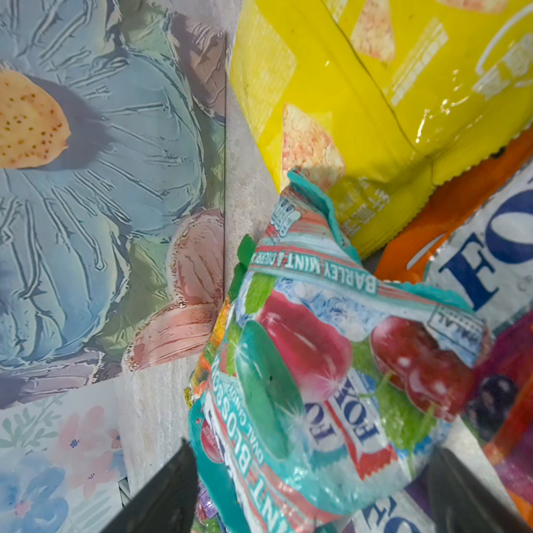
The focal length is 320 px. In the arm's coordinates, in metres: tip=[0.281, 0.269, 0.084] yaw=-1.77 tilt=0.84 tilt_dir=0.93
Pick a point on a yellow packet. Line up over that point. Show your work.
Yellow packet: at (383, 91)
Going straight down, the gripper lands at: (310, 466)
Offset right in the image ≈ -0.005 m (measured in the arm's xy plane; from this camera angle, the point appears right of the landing spot)
Offset up in the image ≈ 0.110 m
Image right, in the arm's axes = (cos(yaw), sin(yaw)) = (cos(-1.77), sin(-1.77)) = (-0.198, -0.980)
Image up, in the arm's axes = (-sin(yaw), cos(yaw)) = (0.980, -0.198)
Move = offset right · image right + offset up · image up = -0.005 · (-0.198, -0.980) + 0.110 · (0.980, -0.198) = (0.109, -0.017) m
Target = tip + move = (0.281, 0.269) + (0.109, -0.017) = (0.390, 0.252) m
Length of the move = √(0.109² + (-0.017)²) = 0.110 m
Lined up already (within 0.02 m)? 0.110 ≥ 0.02, so no
